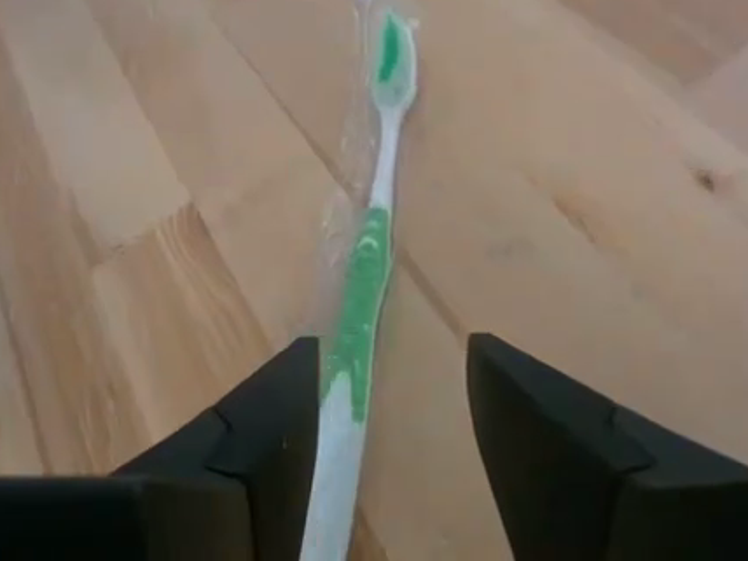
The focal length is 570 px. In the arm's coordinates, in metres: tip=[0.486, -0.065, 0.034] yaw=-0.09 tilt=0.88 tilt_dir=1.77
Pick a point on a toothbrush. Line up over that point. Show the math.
Toothbrush: pixel (346, 366)
Spot straight below the gripper: (439, 397)
Error right in the image ≈ -0.023 m
Error up in the image ≈ 0.009 m
Image right, in the arm's axes = (cos(yaw), sin(yaw)) = (cos(-0.09), sin(-0.09)) = (0.996, -0.090)
Image up, in the arm's axes = (-sin(yaw), cos(yaw)) = (0.090, 0.996)
Move = error right × image right + error up × image up = -0.023 × (0.996, -0.090) + 0.009 × (0.090, 0.996) = (-0.022, 0.011) m
Goal = tip + move = (0.486, -0.065) + (-0.022, 0.011) = (0.464, -0.054) m
Distance to move = √((-0.022)² + 0.011²) = 0.025 m
Already lined up (within 0.02 m)? 0.025 ≥ 0.02, so no
